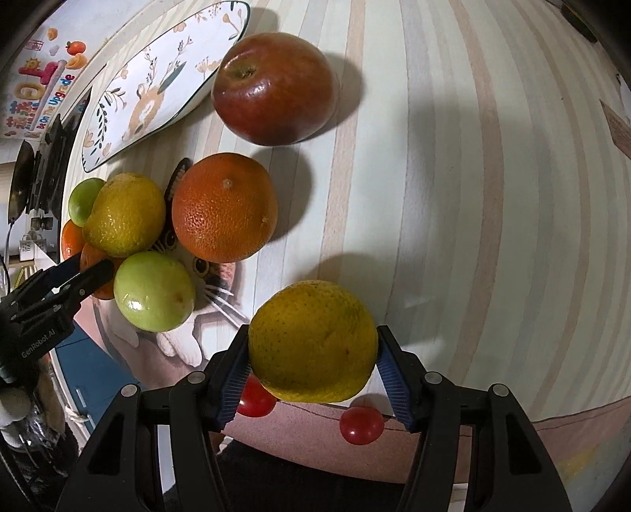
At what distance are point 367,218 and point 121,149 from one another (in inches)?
8.40

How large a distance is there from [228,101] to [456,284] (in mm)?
144

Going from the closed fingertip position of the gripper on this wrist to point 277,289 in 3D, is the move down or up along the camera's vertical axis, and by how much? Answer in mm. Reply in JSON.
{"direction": "up", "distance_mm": 24}

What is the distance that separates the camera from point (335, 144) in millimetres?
123

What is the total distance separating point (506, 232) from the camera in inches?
3.96

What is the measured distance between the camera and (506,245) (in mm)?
101

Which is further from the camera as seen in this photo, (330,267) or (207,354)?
(207,354)

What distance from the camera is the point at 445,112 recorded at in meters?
0.103

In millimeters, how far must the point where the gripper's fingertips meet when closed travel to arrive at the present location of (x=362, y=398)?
52

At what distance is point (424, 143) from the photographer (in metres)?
0.109

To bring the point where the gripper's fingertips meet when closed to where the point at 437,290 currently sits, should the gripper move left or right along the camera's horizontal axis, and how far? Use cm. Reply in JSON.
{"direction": "right", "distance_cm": 6.3}

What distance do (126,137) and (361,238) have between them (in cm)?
25.7

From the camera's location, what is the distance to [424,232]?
0.377ft

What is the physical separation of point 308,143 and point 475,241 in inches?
4.19

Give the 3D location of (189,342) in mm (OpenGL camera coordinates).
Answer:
(-99, -59, -169)

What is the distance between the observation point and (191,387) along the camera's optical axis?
6.5 centimetres

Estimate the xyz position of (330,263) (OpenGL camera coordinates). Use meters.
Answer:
(0.009, 0.002, -0.131)

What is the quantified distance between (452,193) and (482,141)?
4.0 cm

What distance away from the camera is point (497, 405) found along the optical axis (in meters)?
0.050

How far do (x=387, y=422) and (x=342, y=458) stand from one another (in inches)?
2.03

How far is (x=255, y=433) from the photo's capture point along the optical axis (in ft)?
0.529

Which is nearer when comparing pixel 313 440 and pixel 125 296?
pixel 125 296

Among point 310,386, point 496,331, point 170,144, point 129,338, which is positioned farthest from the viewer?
point 129,338

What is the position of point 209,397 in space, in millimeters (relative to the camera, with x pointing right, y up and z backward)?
(-34, -42, -65)

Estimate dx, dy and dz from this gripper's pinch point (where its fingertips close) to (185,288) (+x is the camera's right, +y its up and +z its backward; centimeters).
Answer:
(-7.8, 2.4, -0.3)

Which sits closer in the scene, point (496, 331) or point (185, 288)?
point (496, 331)

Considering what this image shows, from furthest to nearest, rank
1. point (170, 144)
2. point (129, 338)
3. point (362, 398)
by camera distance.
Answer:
point (129, 338) > point (170, 144) > point (362, 398)
